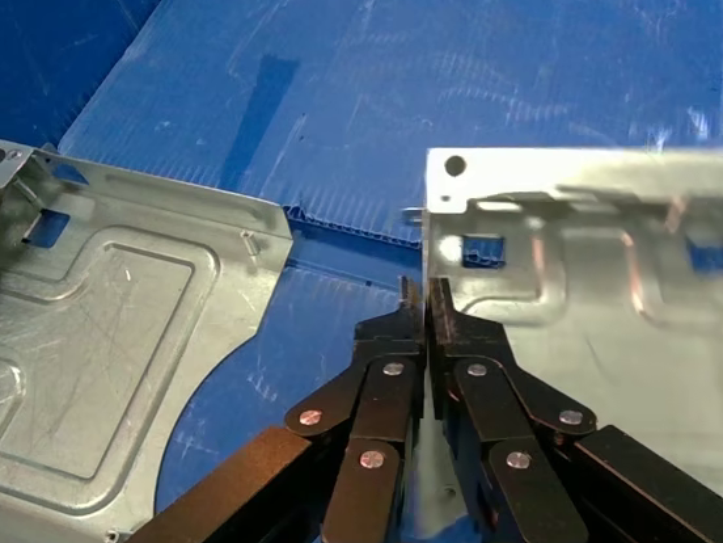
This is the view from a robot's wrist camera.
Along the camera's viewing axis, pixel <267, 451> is 9.0 cm out.
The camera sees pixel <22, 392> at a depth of 19.7 cm.
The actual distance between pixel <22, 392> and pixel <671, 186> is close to 22.4 cm.
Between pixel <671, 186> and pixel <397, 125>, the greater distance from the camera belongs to pixel <397, 125>.
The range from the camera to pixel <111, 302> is 21.3 cm.
